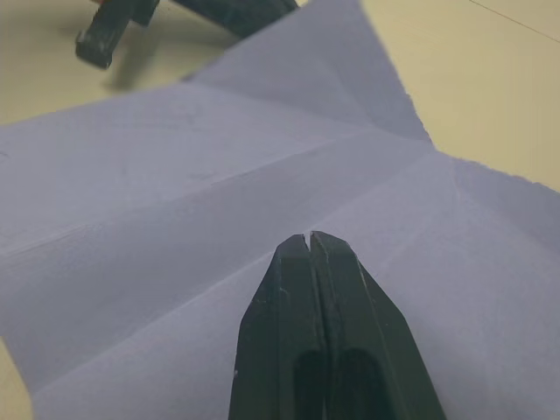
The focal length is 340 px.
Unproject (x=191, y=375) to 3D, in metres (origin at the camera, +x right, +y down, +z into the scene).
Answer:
(-0.021, 0.039, 0.079)

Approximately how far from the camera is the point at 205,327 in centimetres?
8.6

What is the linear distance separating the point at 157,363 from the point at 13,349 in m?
0.034

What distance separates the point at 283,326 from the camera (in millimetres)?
61

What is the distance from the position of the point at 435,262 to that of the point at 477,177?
0.149 ft

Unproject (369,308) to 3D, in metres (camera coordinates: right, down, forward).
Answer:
(0.017, 0.019, 0.064)

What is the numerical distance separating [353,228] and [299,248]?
1.41 inches

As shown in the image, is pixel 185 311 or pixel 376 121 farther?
pixel 376 121

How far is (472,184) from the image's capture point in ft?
0.410

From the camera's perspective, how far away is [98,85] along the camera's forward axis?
0.469 ft

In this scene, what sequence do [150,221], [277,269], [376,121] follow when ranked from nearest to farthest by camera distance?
[277,269]
[150,221]
[376,121]

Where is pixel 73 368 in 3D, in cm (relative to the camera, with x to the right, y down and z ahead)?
(-4.7, 3.7, 7.7)

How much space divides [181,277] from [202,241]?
0.040 ft

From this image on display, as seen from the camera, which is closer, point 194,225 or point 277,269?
point 277,269

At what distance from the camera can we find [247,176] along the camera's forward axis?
0.118 m

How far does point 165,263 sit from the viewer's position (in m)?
0.095

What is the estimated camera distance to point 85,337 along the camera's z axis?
81 millimetres

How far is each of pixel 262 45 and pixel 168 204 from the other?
0.282 ft

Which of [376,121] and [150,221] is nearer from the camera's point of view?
[150,221]

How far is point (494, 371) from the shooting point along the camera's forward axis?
0.277ft

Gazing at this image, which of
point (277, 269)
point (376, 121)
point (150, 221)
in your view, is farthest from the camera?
point (376, 121)

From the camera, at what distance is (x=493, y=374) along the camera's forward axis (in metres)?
0.084
